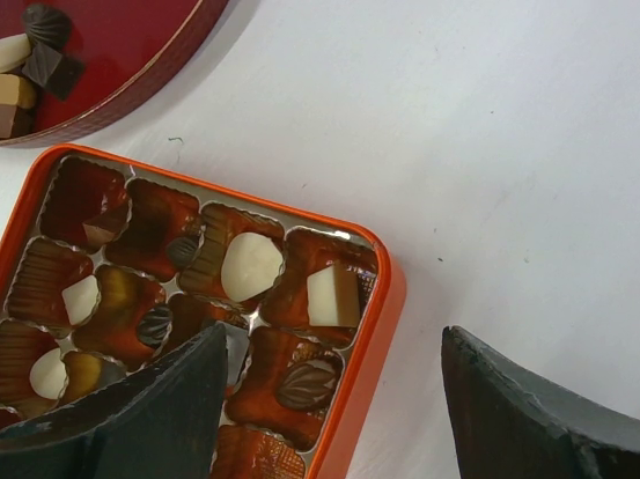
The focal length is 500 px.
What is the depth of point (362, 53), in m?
0.27
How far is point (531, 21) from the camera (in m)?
0.25
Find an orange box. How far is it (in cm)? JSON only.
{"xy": [328, 465], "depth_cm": 19.8}
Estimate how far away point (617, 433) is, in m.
0.07
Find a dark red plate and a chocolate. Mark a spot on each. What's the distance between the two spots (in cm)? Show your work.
Dark red plate: at (137, 37), depth ≈ 30.2 cm
Chocolate: at (52, 69), depth ≈ 29.5 cm
Difference in the image plane ≈ 5.3 cm
Depth difference = 30.2 − 29.5 = 0.7 cm
Distance = √(difference in the image plane² + depth difference²) = √(5.3² + 0.7²) = 5.3 cm
